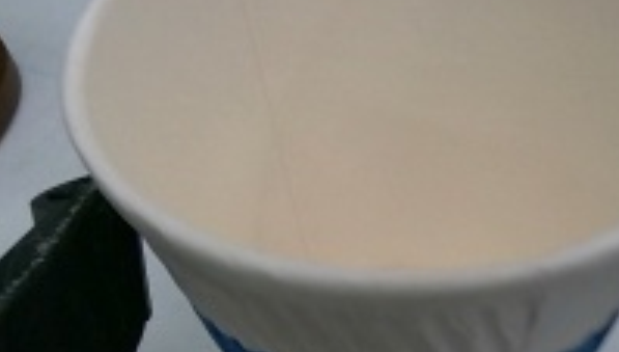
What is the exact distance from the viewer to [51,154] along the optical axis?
8.28 inches

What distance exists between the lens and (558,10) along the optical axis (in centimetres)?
10.1

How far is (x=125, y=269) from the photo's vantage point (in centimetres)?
9.3

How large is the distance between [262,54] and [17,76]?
0.160 m

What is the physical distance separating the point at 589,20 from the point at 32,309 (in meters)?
0.082

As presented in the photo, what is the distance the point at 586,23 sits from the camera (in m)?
0.098

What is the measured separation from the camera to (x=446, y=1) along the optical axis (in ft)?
0.333

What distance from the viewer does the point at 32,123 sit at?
0.223 m

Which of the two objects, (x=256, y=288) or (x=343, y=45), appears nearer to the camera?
(x=256, y=288)

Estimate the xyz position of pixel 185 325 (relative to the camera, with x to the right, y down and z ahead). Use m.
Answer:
(-0.029, 0.035, 0.159)

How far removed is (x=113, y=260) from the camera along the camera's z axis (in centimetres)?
8.9

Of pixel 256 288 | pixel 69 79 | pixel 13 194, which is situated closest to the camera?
pixel 256 288

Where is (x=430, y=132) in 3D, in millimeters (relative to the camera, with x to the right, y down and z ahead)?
(19, -7, 105)

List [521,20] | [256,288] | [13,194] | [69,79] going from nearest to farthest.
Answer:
[256,288], [69,79], [521,20], [13,194]

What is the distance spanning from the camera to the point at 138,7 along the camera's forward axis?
0.091 m

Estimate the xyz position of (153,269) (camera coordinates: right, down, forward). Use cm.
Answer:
(-3.9, 2.4, 17.2)

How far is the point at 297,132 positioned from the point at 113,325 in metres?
0.038

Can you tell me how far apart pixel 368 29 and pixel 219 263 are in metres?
0.061

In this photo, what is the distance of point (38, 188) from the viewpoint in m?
0.200

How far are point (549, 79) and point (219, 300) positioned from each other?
61mm

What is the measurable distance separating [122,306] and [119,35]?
3.5 centimetres

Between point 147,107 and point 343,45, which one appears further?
point 343,45

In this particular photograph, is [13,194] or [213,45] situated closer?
[213,45]
